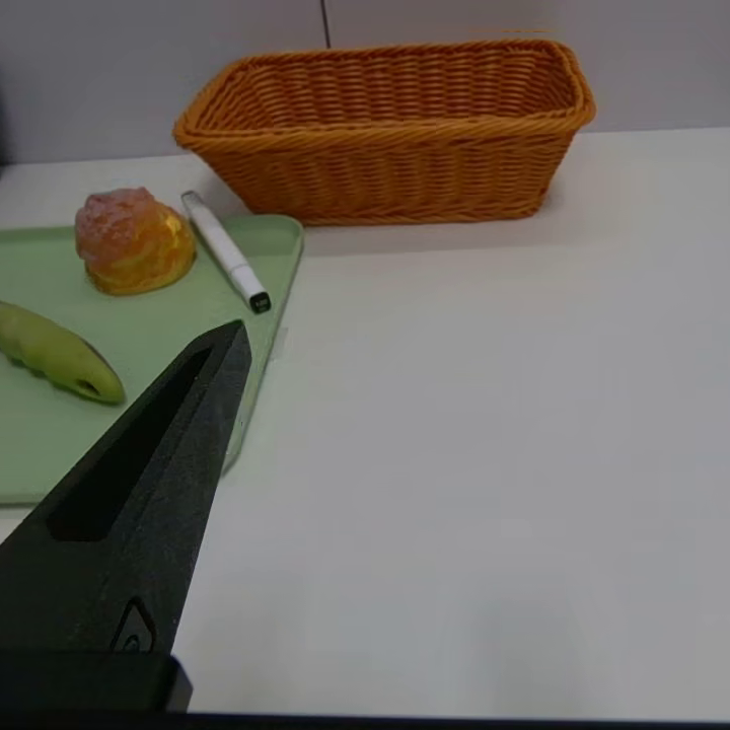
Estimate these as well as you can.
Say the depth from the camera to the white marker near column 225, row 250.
Approx. 44.7 centimetres.

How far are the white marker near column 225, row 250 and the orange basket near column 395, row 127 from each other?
Approx. 14.1 centimetres.

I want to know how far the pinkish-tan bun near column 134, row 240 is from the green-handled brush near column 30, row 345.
Approx. 9.6 centimetres.

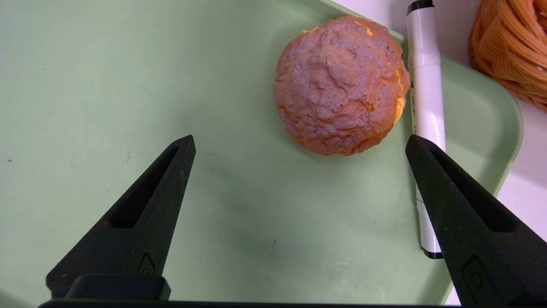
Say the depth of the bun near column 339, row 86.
Approx. 12.2 centimetres.

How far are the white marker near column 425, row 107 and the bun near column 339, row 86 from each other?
Approx. 6.8 centimetres.

